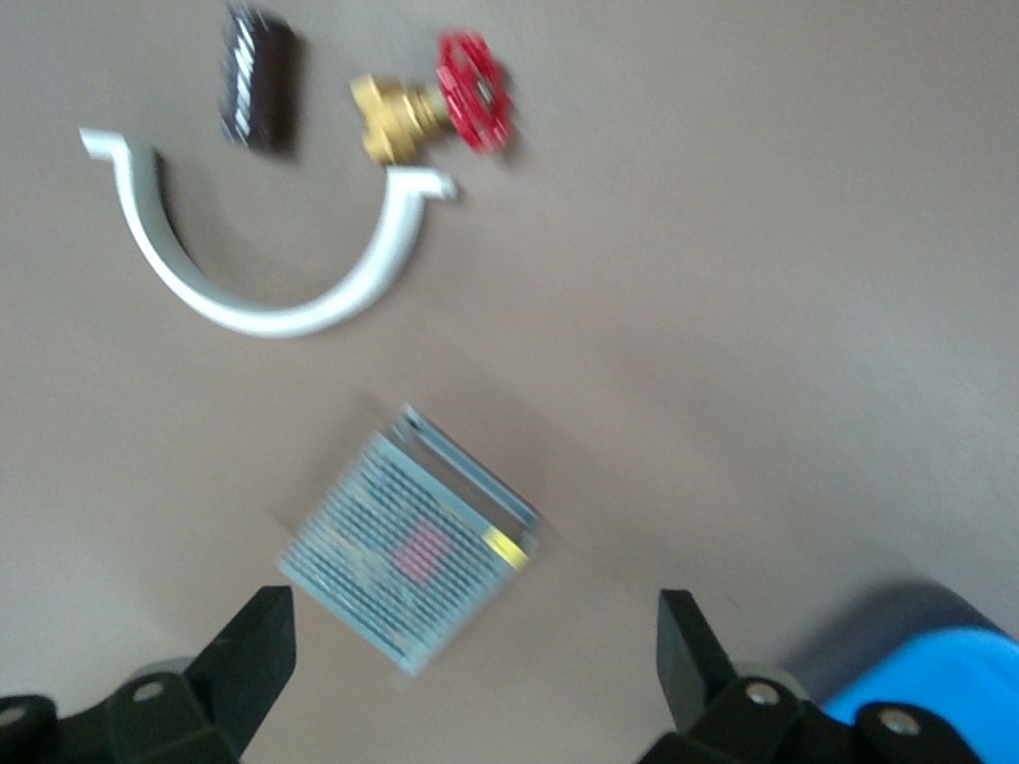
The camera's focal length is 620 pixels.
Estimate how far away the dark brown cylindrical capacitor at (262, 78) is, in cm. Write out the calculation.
Physical size: about 3.2 cm
Edge pixels: (225, 76), (292, 81)
Size in pixels = sqrt((292 - 225)^2 + (81 - 76)^2) = 67 px
Distance from the camera = focal length * physical size / size in pixels = 620 * 3.2 / 67 = 29.6 cm
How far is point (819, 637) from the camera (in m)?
0.35
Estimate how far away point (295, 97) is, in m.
0.32
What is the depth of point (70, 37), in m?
0.33
